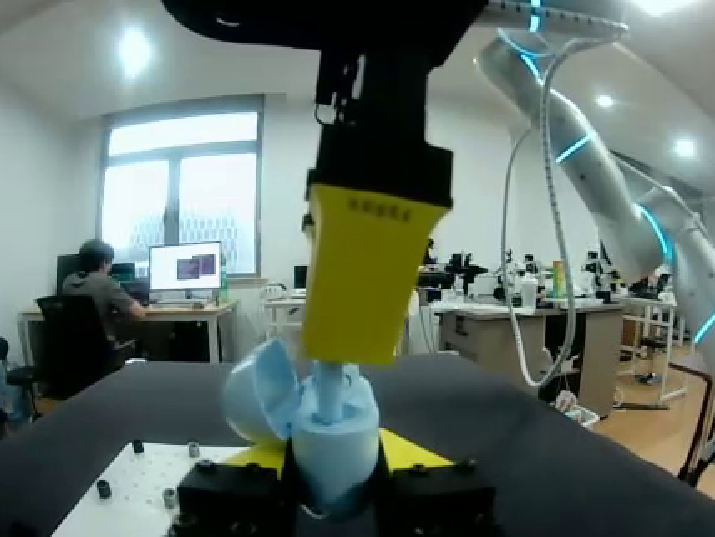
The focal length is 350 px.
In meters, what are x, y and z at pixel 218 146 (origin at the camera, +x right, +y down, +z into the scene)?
(-1.198, -1.094, 2.786)

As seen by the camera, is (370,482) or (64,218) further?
(64,218)

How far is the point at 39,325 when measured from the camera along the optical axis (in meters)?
1.68

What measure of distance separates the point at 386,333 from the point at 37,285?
3.07 m

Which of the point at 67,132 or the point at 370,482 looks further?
the point at 67,132

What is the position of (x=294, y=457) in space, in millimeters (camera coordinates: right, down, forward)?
(-18, 56, 92)

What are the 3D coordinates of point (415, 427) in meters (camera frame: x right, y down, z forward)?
(0.066, 0.174, 0.357)

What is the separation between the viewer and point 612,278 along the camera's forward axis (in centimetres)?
171.4

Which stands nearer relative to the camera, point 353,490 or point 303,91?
point 353,490

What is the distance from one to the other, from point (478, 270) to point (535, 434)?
159.5cm

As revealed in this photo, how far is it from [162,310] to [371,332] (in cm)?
213.8

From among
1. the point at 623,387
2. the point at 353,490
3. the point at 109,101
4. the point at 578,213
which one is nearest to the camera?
the point at 353,490

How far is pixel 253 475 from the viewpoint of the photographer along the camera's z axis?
0.07m

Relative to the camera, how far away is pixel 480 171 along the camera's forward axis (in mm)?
2864

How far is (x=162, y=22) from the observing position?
4.977 ft

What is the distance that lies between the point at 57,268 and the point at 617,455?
123.66 inches

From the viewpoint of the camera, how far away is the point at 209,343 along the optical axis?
1955 millimetres

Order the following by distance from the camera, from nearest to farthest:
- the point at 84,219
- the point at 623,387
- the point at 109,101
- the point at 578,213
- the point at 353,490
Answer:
the point at 353,490, the point at 623,387, the point at 109,101, the point at 84,219, the point at 578,213

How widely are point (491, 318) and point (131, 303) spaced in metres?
1.84

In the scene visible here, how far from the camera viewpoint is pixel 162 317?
5.962 ft

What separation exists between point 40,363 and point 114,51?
2.14 m

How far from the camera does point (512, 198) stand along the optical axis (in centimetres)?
298.2

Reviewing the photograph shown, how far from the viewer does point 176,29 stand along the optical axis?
5.314ft
